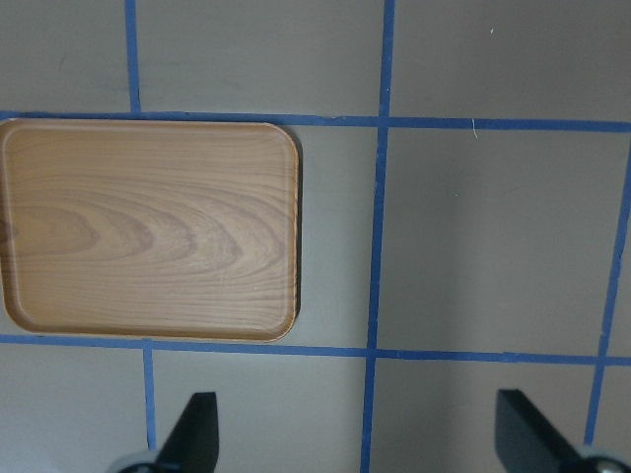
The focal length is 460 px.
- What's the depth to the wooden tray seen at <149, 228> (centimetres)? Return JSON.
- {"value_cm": 46.8}
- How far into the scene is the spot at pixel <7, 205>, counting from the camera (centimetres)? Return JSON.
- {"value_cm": 46.7}
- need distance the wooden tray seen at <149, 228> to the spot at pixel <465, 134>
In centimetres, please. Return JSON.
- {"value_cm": 33.0}
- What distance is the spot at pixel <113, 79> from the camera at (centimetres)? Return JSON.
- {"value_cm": 44.2}
